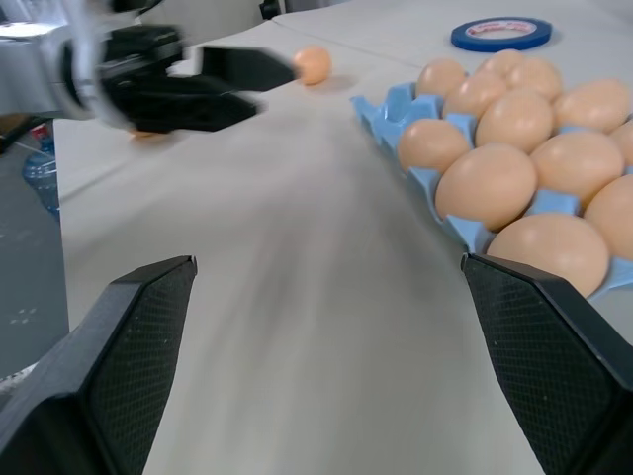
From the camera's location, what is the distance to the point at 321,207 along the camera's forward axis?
0.27 m

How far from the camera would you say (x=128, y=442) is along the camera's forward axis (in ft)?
0.21

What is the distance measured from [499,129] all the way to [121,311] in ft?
0.79

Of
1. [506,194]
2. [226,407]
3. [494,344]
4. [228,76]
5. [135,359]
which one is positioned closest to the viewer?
[135,359]

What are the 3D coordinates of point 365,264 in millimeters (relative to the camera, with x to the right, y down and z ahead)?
(31, 16, 221)

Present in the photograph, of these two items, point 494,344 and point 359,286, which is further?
point 359,286

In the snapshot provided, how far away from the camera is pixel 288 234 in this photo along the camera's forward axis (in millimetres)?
252

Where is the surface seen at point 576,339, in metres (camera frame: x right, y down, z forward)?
(0.043, 0.017, 0.062)

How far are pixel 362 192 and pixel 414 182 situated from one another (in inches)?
1.96

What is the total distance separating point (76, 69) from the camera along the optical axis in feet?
0.77

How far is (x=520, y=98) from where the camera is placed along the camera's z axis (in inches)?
9.44

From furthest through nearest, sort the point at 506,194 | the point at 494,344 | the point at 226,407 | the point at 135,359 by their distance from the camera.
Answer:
1. the point at 506,194
2. the point at 226,407
3. the point at 494,344
4. the point at 135,359

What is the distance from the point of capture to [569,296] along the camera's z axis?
0.07 meters

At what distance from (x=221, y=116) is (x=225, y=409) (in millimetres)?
152

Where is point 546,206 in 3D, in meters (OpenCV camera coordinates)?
(0.115, -0.014, 0.190)

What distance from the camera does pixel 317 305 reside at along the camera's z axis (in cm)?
20.3

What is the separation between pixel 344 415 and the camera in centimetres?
15.6

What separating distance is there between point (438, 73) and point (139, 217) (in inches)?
10.23

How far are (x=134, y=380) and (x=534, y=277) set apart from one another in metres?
0.08

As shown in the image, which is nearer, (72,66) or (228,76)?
(72,66)

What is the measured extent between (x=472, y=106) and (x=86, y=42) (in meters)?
0.24

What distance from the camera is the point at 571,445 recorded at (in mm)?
62
